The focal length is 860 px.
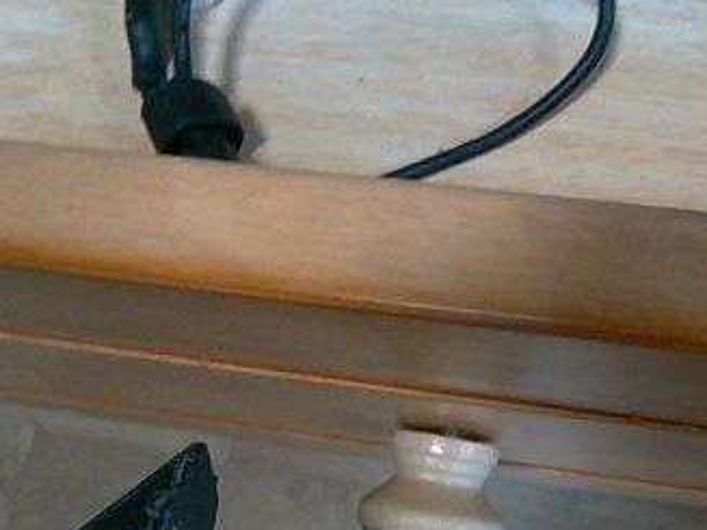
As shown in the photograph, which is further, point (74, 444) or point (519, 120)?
point (74, 444)

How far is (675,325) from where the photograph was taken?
75 millimetres

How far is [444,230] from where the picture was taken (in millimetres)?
82

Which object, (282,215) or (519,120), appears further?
(519,120)

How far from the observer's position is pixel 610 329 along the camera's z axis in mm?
76

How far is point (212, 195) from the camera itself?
8.8 cm

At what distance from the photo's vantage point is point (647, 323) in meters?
0.076

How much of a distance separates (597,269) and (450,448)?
0.064 meters

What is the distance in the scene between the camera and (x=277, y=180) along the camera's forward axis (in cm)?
8.8

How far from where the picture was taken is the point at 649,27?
0.655 feet

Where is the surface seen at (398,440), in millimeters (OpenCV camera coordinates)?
(8, 29, 142)

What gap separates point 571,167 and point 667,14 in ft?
0.156

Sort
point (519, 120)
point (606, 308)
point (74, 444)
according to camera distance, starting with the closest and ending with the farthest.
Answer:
point (606, 308)
point (519, 120)
point (74, 444)

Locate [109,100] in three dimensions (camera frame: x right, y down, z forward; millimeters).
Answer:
(-59, -40, 223)

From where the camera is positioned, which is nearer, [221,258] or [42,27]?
[221,258]

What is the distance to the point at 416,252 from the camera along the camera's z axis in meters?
0.082

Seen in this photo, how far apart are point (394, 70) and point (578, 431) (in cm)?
11.3

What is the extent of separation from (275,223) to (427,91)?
0.420ft

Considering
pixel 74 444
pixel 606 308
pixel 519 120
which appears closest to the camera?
pixel 606 308

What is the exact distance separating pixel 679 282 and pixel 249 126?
15.0cm

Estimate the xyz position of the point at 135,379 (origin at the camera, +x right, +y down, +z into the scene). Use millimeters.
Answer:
(-39, 21, 161)

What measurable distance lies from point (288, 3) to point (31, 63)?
67 millimetres

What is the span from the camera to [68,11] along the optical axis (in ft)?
0.773
